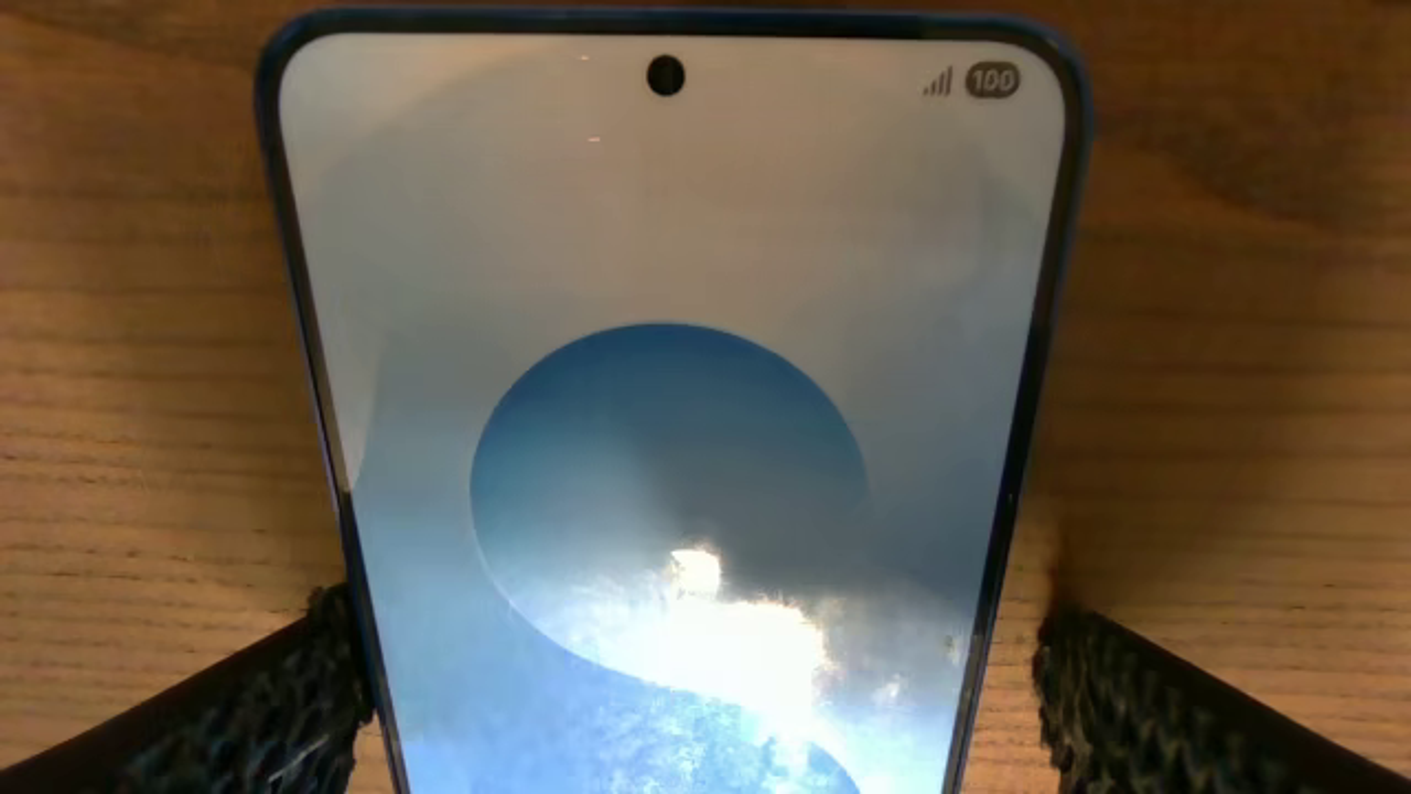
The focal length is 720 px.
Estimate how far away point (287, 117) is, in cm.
6.8
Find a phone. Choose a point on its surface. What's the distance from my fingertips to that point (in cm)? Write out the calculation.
Where the fingertips would meet: at (702, 651), depth ≈ 9.5 cm
Phone: at (677, 232), depth ≈ 7.1 cm
Ahead = object depth - fingertip depth = 7.1 - 9.5 = -2.4 cm
Right of the fingertips ≈ -0.2 cm
Down from the fingertips ≈ -5.0 cm
Straight-line distance = √(ahead² + right² + down²) = √((-2.4)² + (-0.2)² + (-5.0)²) = 5.5 cm
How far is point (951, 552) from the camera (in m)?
0.08
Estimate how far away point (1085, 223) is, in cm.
7.4
